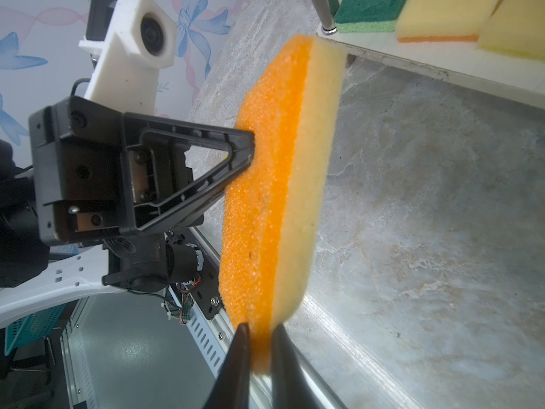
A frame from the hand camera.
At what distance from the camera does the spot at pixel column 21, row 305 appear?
28.9 centimetres
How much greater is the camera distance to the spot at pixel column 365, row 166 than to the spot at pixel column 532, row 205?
8.4 centimetres
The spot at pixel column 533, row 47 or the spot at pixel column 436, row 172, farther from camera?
the spot at pixel column 436, row 172
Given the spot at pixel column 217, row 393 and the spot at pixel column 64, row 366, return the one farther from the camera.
the spot at pixel column 64, row 366
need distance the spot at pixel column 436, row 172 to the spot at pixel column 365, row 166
7.5 centimetres
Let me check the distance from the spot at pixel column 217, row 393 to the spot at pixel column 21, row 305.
40.5 centimetres
